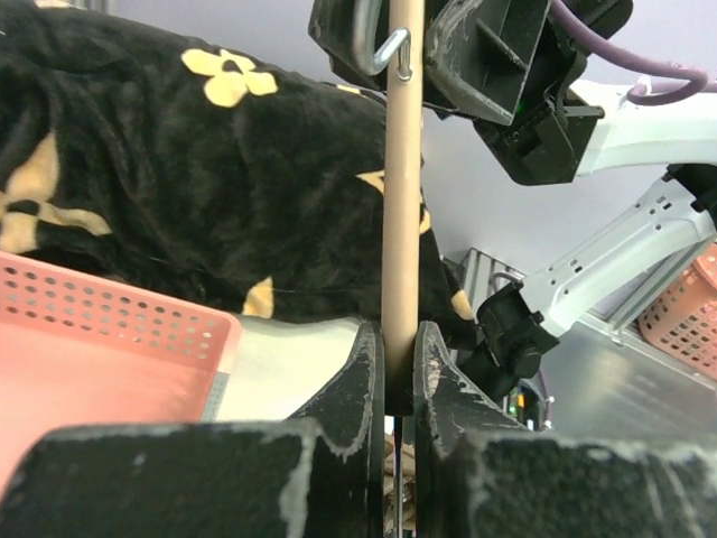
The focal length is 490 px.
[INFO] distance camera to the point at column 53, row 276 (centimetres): 43.6
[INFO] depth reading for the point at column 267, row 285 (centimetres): 53.9
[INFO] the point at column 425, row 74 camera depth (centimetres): 15.0
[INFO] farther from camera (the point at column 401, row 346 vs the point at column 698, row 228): point at column 698, row 228
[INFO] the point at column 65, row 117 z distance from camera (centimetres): 42.5
